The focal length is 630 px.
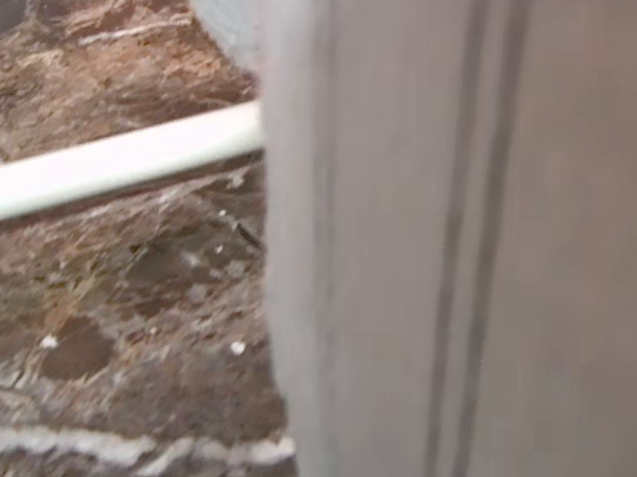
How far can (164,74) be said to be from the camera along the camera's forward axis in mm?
228

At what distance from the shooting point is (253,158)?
19.6 centimetres

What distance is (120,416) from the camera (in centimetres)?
15.1

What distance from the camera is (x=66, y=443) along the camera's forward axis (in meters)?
0.148

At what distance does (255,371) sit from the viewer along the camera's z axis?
6.05 inches

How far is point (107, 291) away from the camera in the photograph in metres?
0.172

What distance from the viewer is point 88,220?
0.617 ft

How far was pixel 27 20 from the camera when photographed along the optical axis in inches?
10.10
